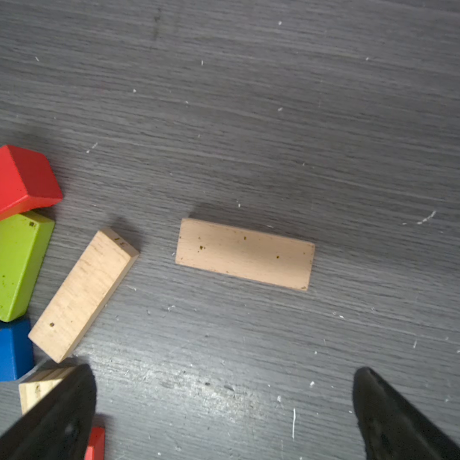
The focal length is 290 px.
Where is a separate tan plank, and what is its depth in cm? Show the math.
Position in the image: (101, 268)
Edge pixels: (45, 351), (121, 238)
Apparent size = √((121 − 45)² + (351 − 238)²) = 136 px
Real size ≈ 7.8 cm
Distance from the camera = focal length × real size / apparent size = 290 × 7.8 / 136 = 16.6 cm
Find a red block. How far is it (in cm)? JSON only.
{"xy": [9, 185], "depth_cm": 15.3}
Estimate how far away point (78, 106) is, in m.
0.177
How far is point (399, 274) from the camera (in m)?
0.161
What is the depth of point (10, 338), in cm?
17.4
